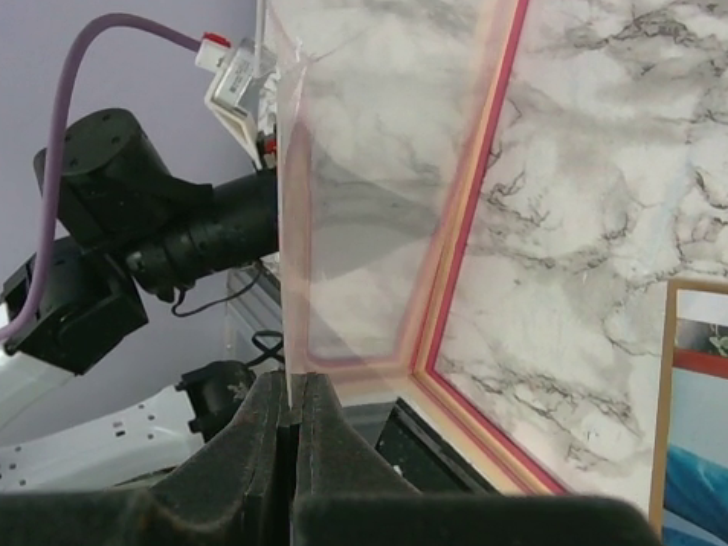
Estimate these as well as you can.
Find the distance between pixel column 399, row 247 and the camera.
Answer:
43.7 cm.
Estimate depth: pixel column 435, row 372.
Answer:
47.8 cm.
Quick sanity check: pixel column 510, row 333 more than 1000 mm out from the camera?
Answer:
No.
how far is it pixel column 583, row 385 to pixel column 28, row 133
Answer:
61.3 cm.
